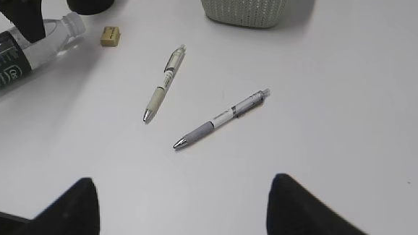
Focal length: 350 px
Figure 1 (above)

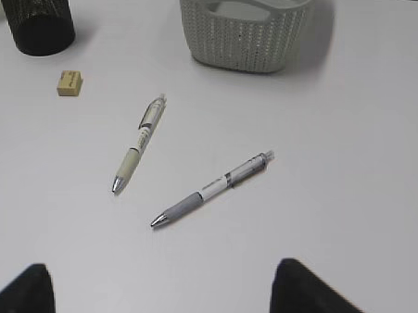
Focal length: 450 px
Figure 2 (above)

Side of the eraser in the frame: left.
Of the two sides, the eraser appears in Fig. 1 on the left.
